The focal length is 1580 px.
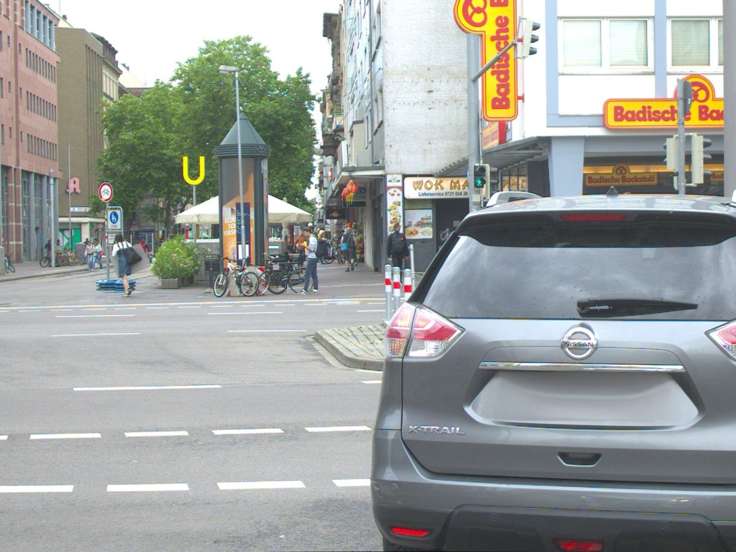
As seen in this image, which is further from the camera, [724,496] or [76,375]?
[76,375]

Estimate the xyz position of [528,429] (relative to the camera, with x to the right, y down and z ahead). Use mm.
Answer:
(562, 533, 5508)

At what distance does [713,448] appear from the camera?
5293 millimetres

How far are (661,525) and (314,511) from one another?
155 inches

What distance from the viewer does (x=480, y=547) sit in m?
5.57

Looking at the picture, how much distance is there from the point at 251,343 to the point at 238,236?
24008 mm

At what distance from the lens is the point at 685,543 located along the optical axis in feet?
17.1

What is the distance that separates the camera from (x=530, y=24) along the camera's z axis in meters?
40.8

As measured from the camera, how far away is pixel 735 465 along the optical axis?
206 inches

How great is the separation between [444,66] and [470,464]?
47.9 m

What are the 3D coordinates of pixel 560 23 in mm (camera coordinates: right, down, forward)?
(4687, -6131, 38393)

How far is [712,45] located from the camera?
127 ft

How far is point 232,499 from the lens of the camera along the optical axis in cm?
921

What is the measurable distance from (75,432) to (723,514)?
808 centimetres

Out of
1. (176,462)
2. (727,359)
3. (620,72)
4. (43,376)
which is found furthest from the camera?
(620,72)

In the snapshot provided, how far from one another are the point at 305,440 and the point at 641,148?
92.9 ft

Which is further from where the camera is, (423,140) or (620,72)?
(423,140)

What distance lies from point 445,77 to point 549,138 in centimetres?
1436

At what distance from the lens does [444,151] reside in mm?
52743

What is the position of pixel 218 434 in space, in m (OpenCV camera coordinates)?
(-1.17, 1.23, 12.33)

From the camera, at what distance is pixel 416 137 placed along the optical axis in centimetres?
5269

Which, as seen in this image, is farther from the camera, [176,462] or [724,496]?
[176,462]

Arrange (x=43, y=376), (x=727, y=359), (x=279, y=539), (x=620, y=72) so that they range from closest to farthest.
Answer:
1. (x=727, y=359)
2. (x=279, y=539)
3. (x=43, y=376)
4. (x=620, y=72)
